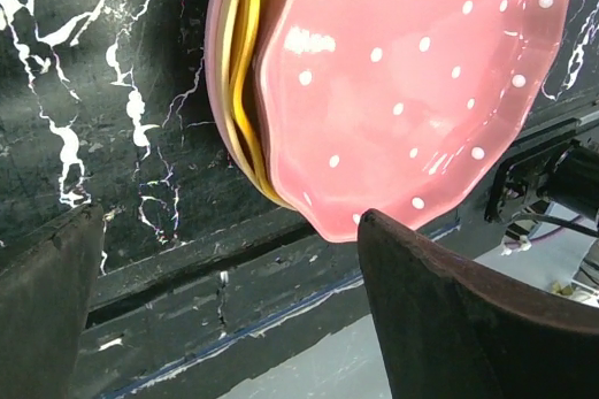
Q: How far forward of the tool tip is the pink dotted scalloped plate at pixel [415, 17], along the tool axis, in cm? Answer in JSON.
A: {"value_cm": 11.1}
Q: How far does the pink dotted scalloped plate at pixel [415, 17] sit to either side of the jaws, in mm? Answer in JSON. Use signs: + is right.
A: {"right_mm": 84}
